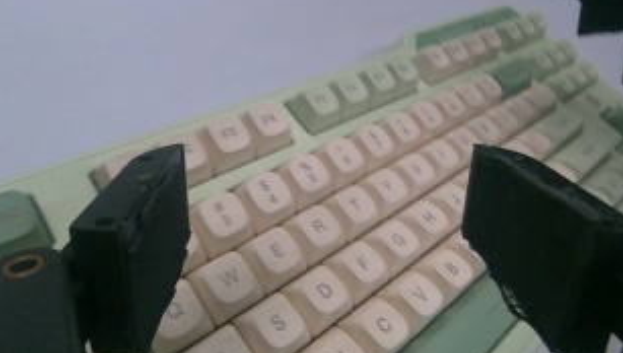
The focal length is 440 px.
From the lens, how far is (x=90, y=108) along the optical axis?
194 mm

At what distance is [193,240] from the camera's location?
13.0cm

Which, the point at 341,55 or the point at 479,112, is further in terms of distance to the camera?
the point at 341,55

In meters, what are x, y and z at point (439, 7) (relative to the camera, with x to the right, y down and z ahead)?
(0.105, -0.140, 0.367)

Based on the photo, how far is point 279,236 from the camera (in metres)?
0.144

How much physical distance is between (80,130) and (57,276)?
0.464 ft

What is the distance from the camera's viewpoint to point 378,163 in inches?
7.11

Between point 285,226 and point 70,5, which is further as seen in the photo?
point 70,5

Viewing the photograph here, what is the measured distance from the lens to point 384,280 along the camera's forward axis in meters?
0.150

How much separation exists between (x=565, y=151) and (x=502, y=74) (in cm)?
5.3

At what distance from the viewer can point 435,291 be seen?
0.492 ft

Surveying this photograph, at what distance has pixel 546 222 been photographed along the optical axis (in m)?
0.069

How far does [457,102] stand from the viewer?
21.8 cm

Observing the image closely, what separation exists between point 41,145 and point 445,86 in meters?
0.195

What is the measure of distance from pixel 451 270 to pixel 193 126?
0.105 meters

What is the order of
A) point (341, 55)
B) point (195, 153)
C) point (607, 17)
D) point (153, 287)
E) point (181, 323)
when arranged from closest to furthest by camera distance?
point (153, 287) < point (181, 323) < point (195, 153) < point (607, 17) < point (341, 55)

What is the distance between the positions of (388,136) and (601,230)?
0.133 meters

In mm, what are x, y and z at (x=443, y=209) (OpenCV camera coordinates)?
(52, 13, 177)

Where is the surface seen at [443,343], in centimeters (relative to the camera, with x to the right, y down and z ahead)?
(4.1, 5.3, 14.3)

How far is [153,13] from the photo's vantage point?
253mm

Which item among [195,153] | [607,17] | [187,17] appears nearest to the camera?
[195,153]

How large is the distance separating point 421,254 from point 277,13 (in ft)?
0.651

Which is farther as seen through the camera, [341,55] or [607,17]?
[341,55]
